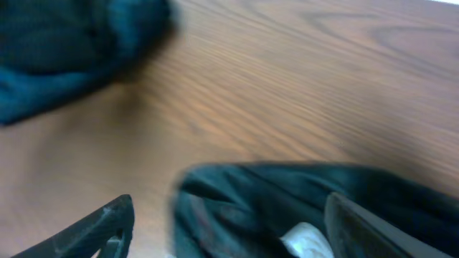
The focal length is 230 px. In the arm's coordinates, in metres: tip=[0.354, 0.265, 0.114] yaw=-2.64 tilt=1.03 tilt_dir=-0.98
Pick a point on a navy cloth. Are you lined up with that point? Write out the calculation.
Navy cloth: pixel (70, 39)
Spot straight below the gripper: (247, 249)
Offset right in the picture: about -0.187 m
Offset up in the picture: about 0.203 m
Picture right, in the arm's axes = (cos(yaw), sin(yaw)) = (cos(-2.64), sin(-2.64)) = (-0.877, -0.481)
Picture up, in the arm's axes = (-sin(yaw), cos(yaw)) = (0.481, -0.877)
Move = offset right * picture right + offset up * picture up = -0.187 * (-0.877, -0.481) + 0.203 * (0.481, -0.877) = (0.262, -0.088) m
Goal = tip + move = (0.354, 0.265) + (0.262, -0.088) = (0.616, 0.177) m
Distance to move = sqrt(0.262^2 + (-0.088)^2) = 0.276 m
Lined up (within 0.02 m)? 0.276 >= 0.02, so no
